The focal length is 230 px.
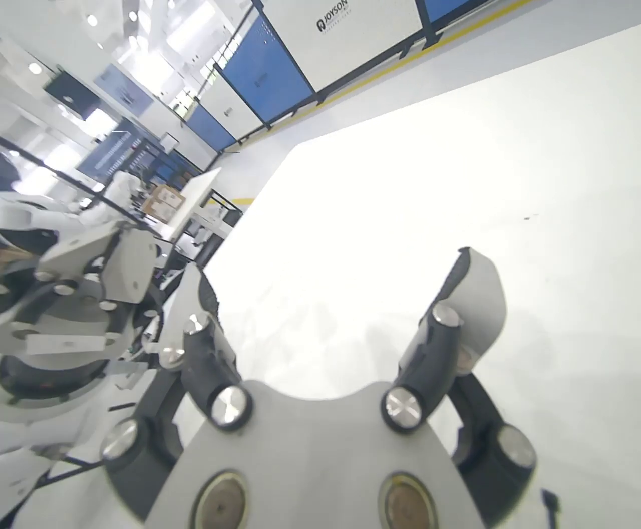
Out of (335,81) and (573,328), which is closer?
(573,328)

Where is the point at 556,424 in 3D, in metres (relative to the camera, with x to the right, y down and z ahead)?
(0.122, 0.096, 0.122)

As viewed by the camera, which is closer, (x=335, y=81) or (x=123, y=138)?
(x=335, y=81)

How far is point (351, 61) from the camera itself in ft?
7.470

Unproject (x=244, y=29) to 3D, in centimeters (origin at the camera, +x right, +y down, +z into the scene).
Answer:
(-97.1, -237.0, 241.3)

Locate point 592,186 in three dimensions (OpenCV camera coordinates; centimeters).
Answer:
(19.4, -4.7, 16.8)

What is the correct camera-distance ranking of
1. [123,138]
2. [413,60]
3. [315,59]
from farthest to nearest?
[123,138] → [315,59] → [413,60]

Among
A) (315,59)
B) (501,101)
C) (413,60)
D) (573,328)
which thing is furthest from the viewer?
(315,59)

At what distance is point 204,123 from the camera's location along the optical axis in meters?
3.843

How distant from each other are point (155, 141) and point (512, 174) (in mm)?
4441

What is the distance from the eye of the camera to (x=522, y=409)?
133 millimetres

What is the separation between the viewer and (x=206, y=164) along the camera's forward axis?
405.1 centimetres

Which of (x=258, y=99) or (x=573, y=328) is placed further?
(x=258, y=99)

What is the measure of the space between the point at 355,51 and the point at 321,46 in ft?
1.166

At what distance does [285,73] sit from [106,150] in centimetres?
260.2

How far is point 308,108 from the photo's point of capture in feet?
9.598

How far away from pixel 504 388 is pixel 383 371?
3.29 inches

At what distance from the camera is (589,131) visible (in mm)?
189

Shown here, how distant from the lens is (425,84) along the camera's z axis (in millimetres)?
1658

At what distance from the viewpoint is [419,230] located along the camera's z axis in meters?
0.244

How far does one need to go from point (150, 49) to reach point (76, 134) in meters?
1.876

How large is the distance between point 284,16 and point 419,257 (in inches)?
118.66

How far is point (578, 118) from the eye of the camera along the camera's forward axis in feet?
0.658
